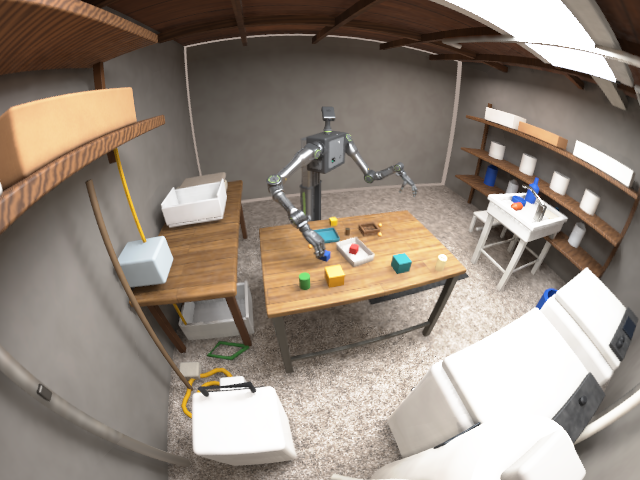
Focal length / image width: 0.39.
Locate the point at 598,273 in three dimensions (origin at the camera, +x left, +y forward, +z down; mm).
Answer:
(-3269, 1537, 393)

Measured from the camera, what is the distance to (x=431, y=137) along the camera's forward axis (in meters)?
4.279

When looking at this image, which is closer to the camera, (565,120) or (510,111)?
(565,120)

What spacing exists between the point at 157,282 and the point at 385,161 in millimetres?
4196

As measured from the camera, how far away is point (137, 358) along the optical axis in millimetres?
1171

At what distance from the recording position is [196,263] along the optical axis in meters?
1.543

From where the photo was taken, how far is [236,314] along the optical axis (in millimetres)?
1607

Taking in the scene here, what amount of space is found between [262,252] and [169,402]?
1.413 m

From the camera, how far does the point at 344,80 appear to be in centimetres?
337.2

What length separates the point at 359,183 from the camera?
14.803 feet

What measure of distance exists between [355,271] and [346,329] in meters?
0.811

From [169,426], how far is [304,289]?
148.5cm

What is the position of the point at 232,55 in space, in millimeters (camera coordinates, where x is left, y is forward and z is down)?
(1281, 2759, -2701)

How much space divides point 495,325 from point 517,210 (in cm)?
122.6

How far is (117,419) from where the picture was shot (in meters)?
0.742

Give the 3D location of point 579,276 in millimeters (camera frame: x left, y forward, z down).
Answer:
(-1873, 1061, 263)

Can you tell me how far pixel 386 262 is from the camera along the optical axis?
1.532 metres

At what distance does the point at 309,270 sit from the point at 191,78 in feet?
11.256

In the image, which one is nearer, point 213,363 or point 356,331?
point 213,363

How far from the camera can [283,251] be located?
1628 millimetres

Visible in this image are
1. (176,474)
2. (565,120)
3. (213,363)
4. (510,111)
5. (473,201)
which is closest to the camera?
(176,474)

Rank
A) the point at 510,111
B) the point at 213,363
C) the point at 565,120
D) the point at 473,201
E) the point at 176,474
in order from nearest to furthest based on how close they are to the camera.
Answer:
1. the point at 176,474
2. the point at 213,363
3. the point at 565,120
4. the point at 510,111
5. the point at 473,201

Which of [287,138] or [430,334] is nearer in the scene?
[430,334]
